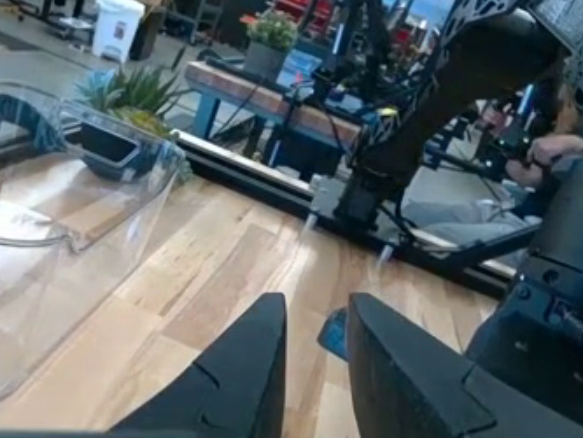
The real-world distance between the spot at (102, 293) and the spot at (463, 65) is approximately 0.35 m.
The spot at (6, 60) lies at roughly 4.55 m from the camera.
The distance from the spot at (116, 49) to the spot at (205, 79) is 3.94 m.
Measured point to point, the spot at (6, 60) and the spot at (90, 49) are 1.09 m apart.
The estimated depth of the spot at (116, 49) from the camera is 5.35 m.
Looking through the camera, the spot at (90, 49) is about 5.51 m away.
